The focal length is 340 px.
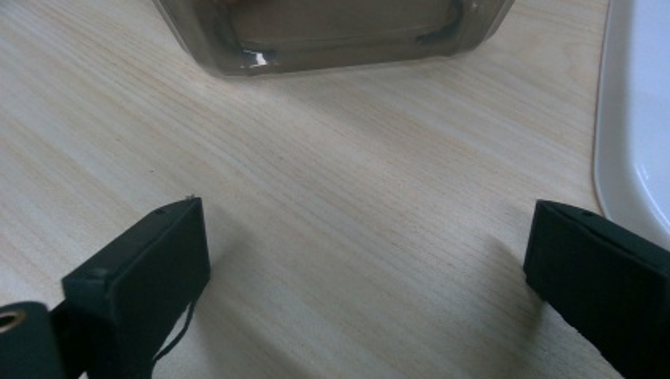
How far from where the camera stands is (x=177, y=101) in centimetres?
12.8

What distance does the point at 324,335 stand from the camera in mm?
91

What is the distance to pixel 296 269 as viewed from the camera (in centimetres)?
9.9

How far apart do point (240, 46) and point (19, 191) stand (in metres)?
0.090

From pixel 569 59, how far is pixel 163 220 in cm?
15.7

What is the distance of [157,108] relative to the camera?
126 millimetres

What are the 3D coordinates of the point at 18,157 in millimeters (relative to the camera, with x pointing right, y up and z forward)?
(-109, 11, 117)

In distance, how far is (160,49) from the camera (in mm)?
140

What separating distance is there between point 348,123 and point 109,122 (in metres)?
0.086

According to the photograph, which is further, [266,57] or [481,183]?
[266,57]

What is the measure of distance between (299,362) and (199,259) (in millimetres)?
37

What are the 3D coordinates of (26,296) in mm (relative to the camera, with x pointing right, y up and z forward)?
(-87, -30, 96)

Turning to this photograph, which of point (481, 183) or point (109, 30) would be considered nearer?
point (481, 183)

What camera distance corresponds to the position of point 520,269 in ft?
0.323

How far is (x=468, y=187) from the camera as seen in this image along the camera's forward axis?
4.36 inches

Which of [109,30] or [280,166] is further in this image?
[109,30]

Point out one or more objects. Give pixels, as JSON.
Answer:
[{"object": "clear plastic bin", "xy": [340, 30]}]

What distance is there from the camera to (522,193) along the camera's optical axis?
110 mm
